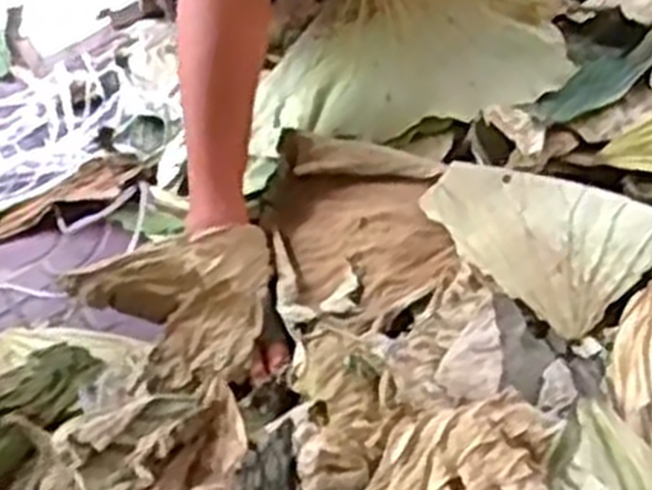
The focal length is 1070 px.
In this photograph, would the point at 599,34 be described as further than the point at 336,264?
Yes

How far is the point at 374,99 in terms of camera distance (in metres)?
1.154

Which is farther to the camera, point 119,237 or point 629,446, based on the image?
point 119,237

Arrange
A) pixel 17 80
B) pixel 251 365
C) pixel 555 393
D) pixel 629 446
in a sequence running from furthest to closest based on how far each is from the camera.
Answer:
pixel 17 80
pixel 251 365
pixel 555 393
pixel 629 446

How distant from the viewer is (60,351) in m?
1.044

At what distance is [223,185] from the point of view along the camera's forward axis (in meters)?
1.068

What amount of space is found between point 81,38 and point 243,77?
599 mm

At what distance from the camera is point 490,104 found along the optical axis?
1.106m

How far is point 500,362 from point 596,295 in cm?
14.5

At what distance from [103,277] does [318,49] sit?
0.393 m

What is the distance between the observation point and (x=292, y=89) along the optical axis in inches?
47.53

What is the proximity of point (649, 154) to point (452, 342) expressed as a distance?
0.354m

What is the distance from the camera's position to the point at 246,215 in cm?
108.3

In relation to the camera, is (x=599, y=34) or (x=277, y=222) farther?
(x=599, y=34)

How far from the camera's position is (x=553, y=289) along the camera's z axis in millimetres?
913

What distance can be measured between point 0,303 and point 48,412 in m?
0.233

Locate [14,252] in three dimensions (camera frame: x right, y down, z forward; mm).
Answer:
(-348, 8, 1221)

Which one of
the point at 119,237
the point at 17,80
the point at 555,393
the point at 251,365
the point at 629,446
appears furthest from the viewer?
the point at 17,80

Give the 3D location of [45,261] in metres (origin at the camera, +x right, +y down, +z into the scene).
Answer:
(-0.311, 0.018, 1.207)

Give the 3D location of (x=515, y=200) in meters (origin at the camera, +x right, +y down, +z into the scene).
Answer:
(0.178, -0.041, 0.994)

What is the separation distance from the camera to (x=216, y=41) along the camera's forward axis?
1034 millimetres

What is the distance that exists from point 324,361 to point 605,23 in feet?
2.125

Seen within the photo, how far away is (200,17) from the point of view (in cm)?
102.8
